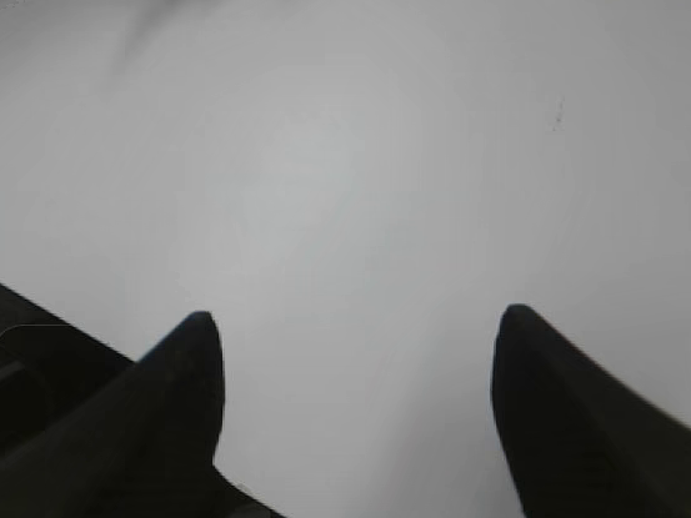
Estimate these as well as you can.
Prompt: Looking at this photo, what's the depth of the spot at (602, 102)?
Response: 30.7cm

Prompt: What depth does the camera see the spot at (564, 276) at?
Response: 29.1cm

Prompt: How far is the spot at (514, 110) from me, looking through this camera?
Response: 30.8cm

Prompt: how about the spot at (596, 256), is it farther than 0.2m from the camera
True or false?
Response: true

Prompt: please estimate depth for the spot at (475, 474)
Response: 27.7cm

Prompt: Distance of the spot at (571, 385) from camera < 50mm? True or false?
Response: false

